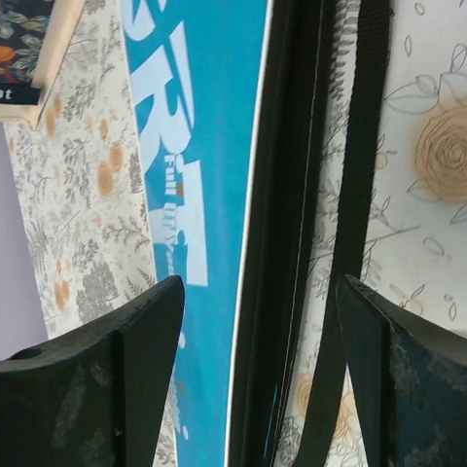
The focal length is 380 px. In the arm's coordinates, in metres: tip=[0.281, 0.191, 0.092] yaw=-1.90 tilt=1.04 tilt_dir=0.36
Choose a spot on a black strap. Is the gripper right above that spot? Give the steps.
Black strap: pixel (334, 381)
Where the gripper would land: (368, 258)
Offset right in the image ≈ -0.021 m
Offset up in the image ≈ -0.079 m
Image right, in the arm's axes = (cos(yaw), sin(yaw)) = (cos(-1.90), sin(-1.90)) = (-0.323, -0.946)
Image up, in the arm's axes = (-sin(yaw), cos(yaw)) = (0.946, -0.323)
Move = offset right × image right + offset up × image up = -0.021 × (-0.323, -0.946) + (-0.079) × (0.946, -0.323) = (-0.068, 0.045) m
Goal = tip + move = (0.281, 0.191) + (-0.068, 0.045) = (0.213, 0.236) m
Distance to move = √((-0.068)² + 0.045²) = 0.082 m
Lined up (within 0.02 m)? 0.082 ≥ 0.02, so no
